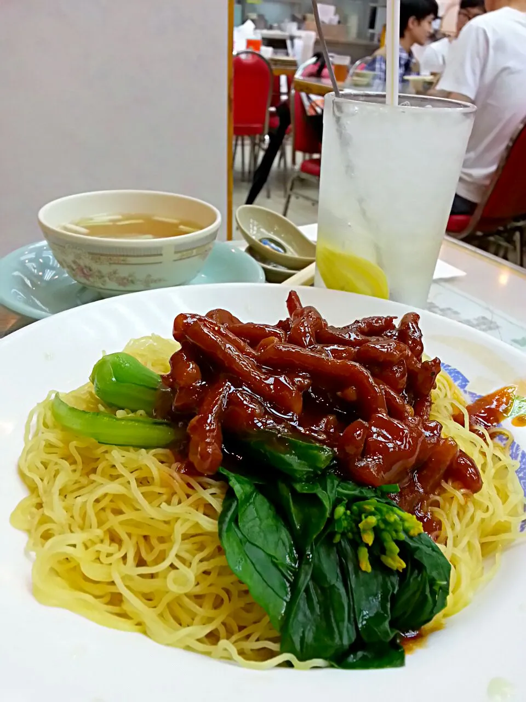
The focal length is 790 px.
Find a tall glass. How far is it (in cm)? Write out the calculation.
Position in the image: (386, 192)
Edge pixels: (367, 293), (405, 97)
Apparent size = sqrt((405 - 367)^2 + (293 - 97)^2) = 200 px
Real size: about 11.8 cm
Depth = focal length * real size / apparent size = 790 * 11.8 / 200 = 46.6 cm
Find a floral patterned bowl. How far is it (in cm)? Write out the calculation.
Position in the image: (129, 253)
Edge pixels: (46, 239), (212, 242)
Apparent size = sqrt((212 - 46)^2 + (242 - 239)^2) = 166 px
Real size: about 9.6 cm
Depth = focal length * real size / apparent size = 790 * 9.6 / 166 = 45.7 cm
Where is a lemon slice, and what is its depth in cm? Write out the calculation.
Position in the image: (350, 273)
Edge pixels: (316, 257), (388, 290)
Apparent size = sqrt((388 - 316)^2 + (290 - 257)^2) = 79 px
Real size: about 4.8 cm
Depth = focal length * real size / apparent size = 790 * 4.8 / 79 = 48.0 cm
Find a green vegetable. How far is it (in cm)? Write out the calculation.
Position in the image: (328, 568)
Edge pixels: (223, 473), (423, 624)
Apparent size = sqrt((423 - 223)^2 + (624 - 473)^2) = 251 px
Real size: about 10.2 cm
Depth = focal length * real size / apparent size = 790 * 10.2 / 251 = 32.1 cm
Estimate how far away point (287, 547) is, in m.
0.327
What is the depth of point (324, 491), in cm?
33.1
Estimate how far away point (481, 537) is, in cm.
36.3
